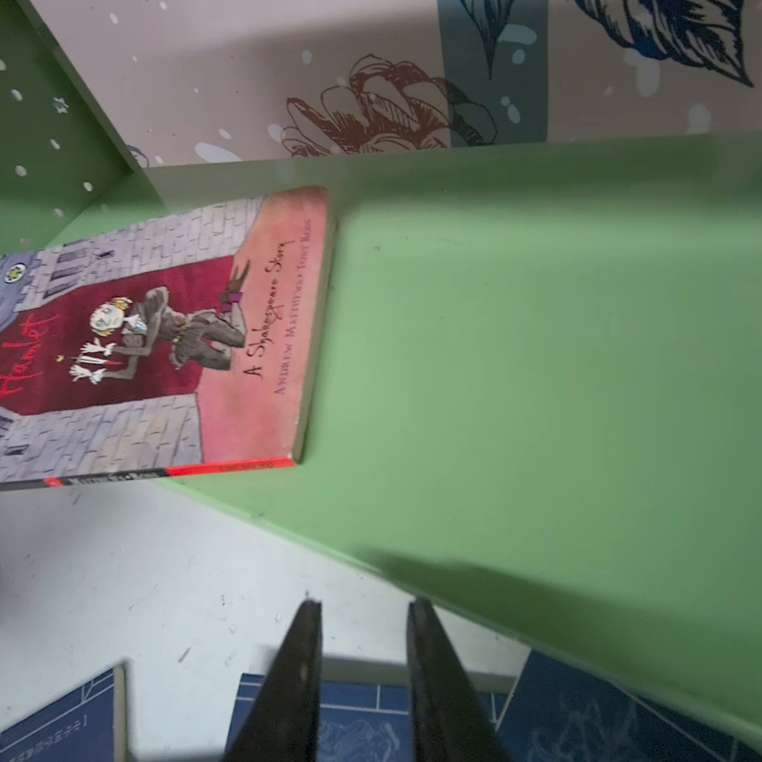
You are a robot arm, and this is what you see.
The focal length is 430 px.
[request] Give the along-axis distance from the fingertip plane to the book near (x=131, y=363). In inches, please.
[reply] 3.9 inches.
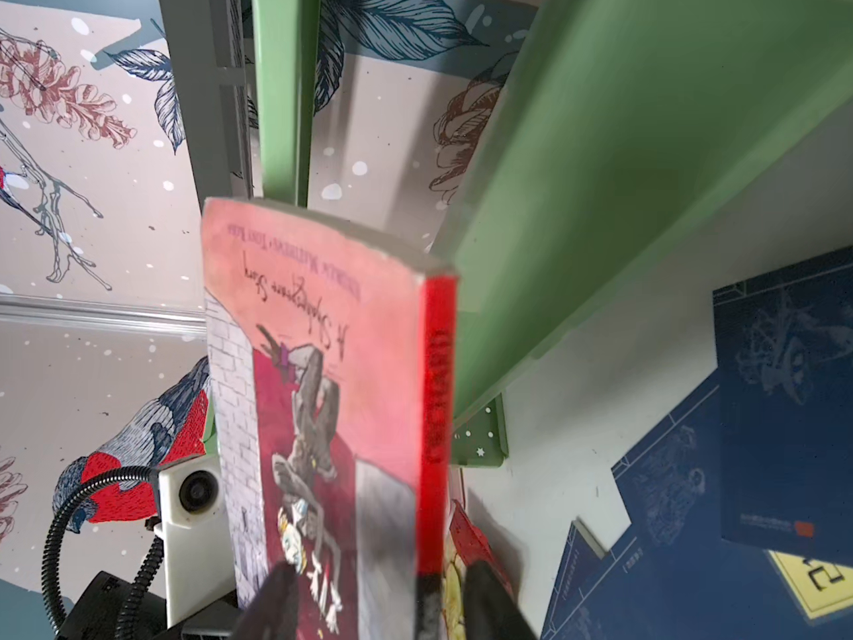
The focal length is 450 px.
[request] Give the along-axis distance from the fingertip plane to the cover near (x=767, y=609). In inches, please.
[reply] 3.2 inches.
